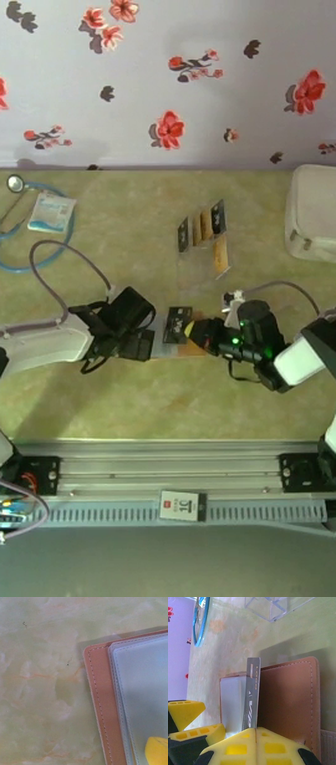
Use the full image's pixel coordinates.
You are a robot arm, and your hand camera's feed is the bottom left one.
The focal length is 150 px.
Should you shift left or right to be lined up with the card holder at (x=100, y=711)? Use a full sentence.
Relative to my fingers, the card holder at (x=100, y=711) is on my right.

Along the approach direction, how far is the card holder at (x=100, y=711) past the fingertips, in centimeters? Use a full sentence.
Projected onto the approach axis, the distance from the fingertips to the card holder at (x=100, y=711) comes to 1.4 centimeters.

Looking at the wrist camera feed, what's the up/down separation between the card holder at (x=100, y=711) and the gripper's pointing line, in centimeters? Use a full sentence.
To line the gripper up with the card holder at (x=100, y=711) in its own frame, it must move 0.8 centimeters up.

